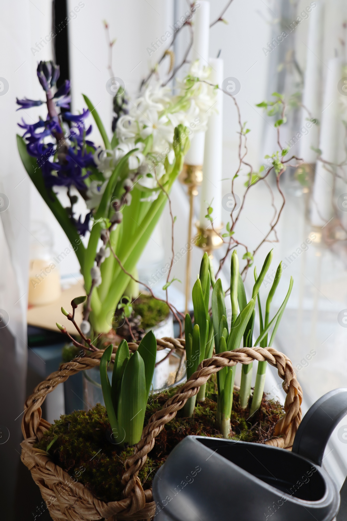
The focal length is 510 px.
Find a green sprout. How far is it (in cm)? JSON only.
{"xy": [128, 388], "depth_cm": 39.6}
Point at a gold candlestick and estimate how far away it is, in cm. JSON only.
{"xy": [192, 185], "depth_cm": 74.2}
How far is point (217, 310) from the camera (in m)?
0.43
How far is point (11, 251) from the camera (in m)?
0.64
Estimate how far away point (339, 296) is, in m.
0.58
